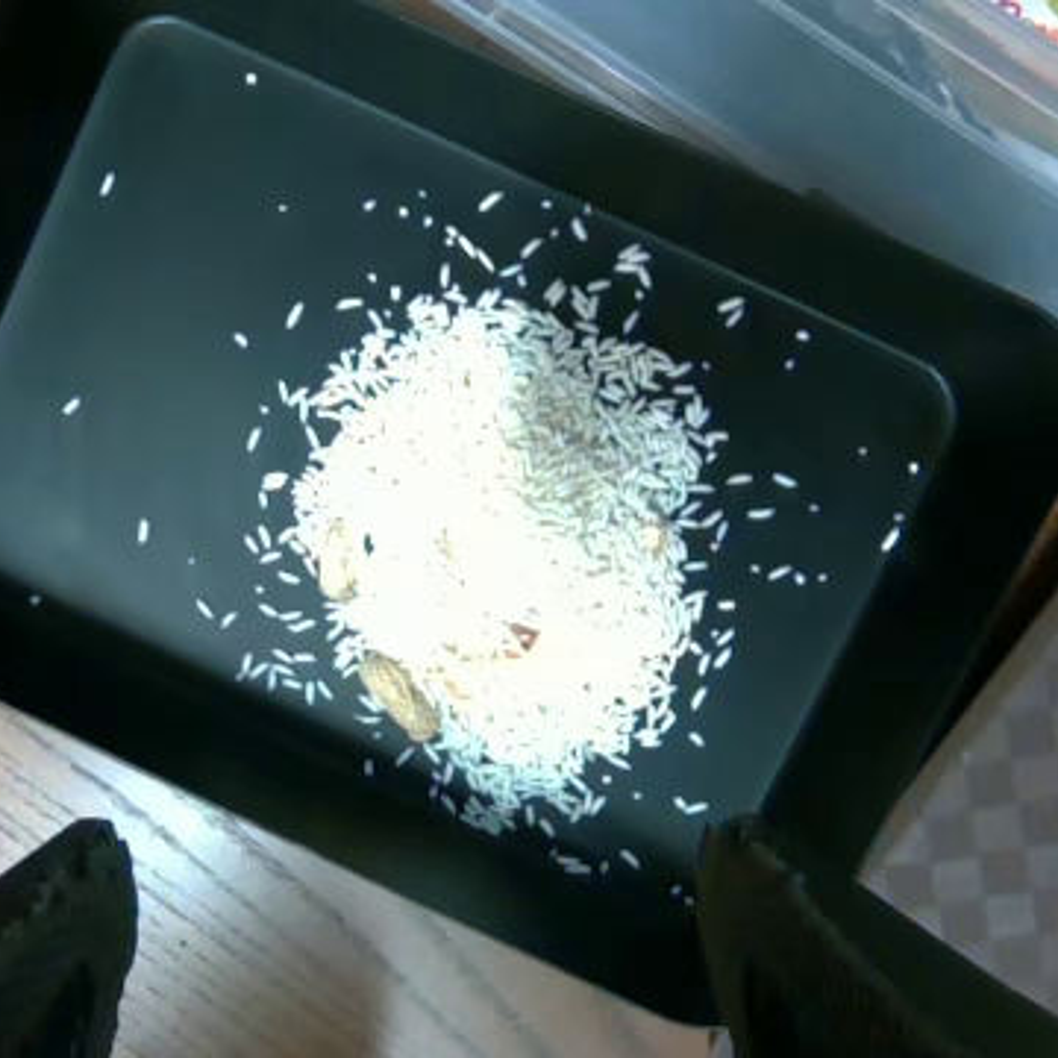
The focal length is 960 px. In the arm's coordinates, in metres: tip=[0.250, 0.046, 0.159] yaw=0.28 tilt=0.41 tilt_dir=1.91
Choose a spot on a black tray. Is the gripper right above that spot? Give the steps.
Black tray: pixel (292, 113)
Spot straight below the gripper: (420, 629)
Error right in the picture ≈ -0.035 m
Error up in the picture ≈ 0.139 m
Picture right, in the arm's axes = (cos(yaw), sin(yaw)) = (cos(0.28), sin(0.28)) = (0.961, 0.276)
Picture up, in the arm's axes = (-sin(yaw), cos(yaw)) = (-0.276, 0.961)
Move = error right * picture right + error up * picture up = -0.035 * (0.961, 0.276) + 0.139 * (-0.276, 0.961) = (-0.072, 0.124) m
New position = tip + move = (0.250, 0.046) + (-0.072, 0.124) = (0.178, 0.170) m
Distance to move = sqrt((-0.072)^2 + 0.124^2) = 0.143 m
Lined up (within 0.02 m)? 0.143 >= 0.02, so no
